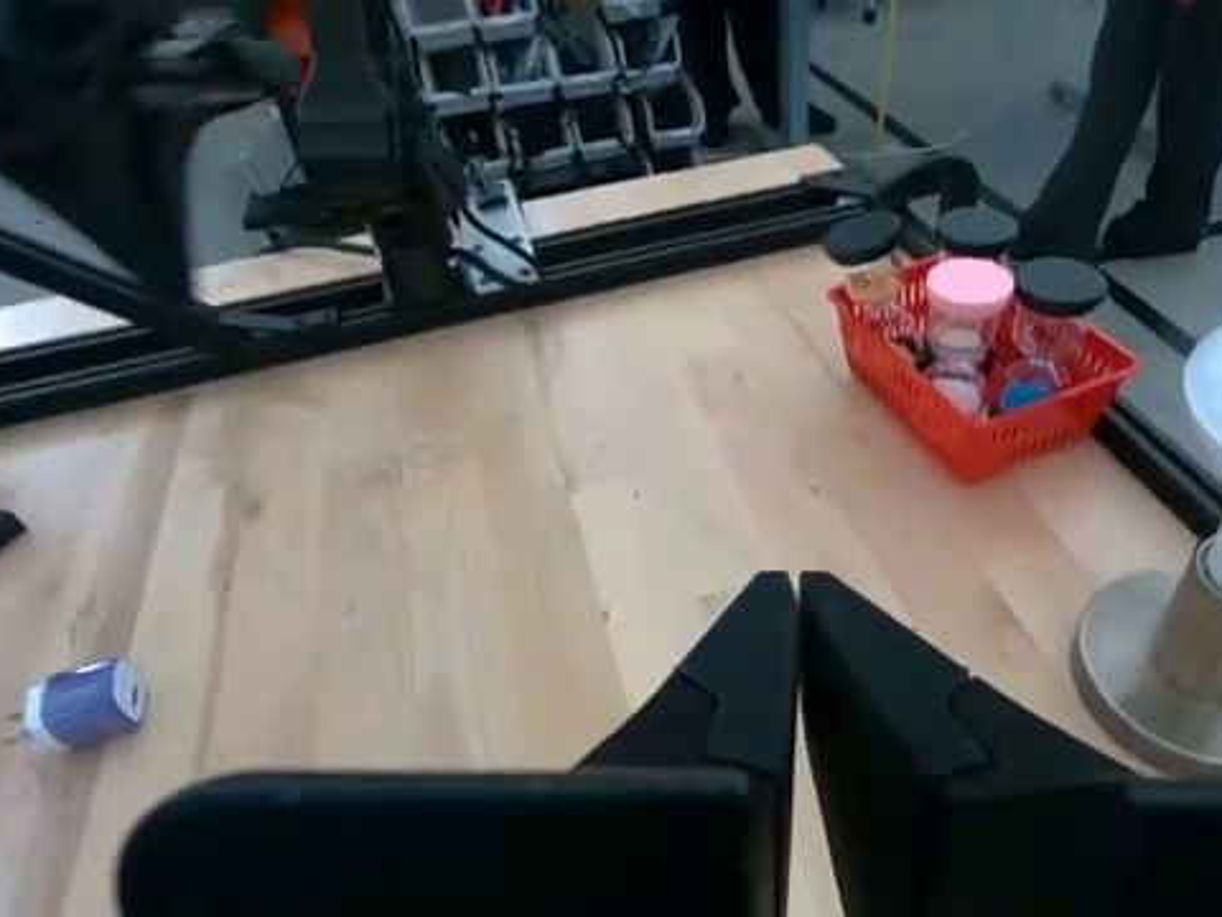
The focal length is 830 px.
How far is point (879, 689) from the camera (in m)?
0.071
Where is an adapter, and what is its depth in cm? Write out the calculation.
Pixel: (85, 701)
Endpoints: (66, 673), (87, 746)
Size in pixels = √((87 − 66)² + (746 − 673)²) = 76 px
Actual size ≈ 3.5 cm
Depth = focal length × actual size ÷ size in pixels = 830 × 3.5 ÷ 76 = 38.2 cm
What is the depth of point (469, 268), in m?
0.630
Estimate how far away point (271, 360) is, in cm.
59.6
